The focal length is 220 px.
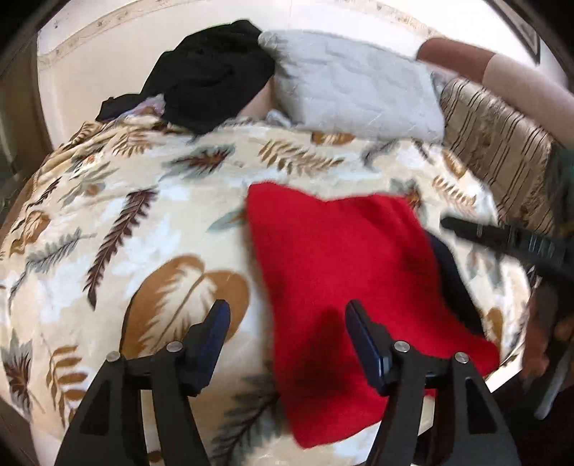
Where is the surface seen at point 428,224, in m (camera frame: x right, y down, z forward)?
(0.246, -0.038, 0.322)

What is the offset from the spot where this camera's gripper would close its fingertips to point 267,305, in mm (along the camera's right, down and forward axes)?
(-17, 21, 73)

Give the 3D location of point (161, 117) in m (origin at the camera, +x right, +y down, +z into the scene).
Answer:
(-0.345, -0.358, 0.458)

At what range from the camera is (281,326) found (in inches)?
5.84

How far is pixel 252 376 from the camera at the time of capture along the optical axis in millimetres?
158

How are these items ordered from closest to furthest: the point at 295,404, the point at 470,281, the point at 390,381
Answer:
the point at 390,381 < the point at 295,404 < the point at 470,281

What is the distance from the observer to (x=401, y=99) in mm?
476

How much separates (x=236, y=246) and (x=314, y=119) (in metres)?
0.370

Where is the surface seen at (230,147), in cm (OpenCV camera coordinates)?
(-11.4, -20.4, 41.1)

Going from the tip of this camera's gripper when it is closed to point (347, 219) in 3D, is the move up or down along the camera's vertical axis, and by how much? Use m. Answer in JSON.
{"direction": "up", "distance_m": 0.062}

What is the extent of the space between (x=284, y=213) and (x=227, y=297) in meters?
0.102

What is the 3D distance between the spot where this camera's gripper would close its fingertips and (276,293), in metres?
0.036

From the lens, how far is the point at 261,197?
0.834 feet

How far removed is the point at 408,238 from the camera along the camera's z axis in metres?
0.202

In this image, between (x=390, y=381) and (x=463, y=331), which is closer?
(x=390, y=381)

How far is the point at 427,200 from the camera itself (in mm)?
372

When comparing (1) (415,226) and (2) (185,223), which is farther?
(2) (185,223)

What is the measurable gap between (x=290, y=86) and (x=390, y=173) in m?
0.311

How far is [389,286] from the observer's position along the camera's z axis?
0.566 ft

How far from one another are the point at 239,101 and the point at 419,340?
2.100 feet

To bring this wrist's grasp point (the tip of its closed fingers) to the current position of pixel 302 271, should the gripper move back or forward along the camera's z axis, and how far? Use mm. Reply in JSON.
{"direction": "forward", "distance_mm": 38}

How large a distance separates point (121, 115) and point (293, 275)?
0.761 meters

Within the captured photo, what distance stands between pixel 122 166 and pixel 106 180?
52 millimetres

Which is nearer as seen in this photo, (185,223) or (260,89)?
(185,223)

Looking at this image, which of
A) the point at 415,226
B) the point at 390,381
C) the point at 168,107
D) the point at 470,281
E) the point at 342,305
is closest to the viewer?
the point at 390,381

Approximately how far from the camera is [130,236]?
0.776 feet

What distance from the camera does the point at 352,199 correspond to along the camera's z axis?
0.806ft
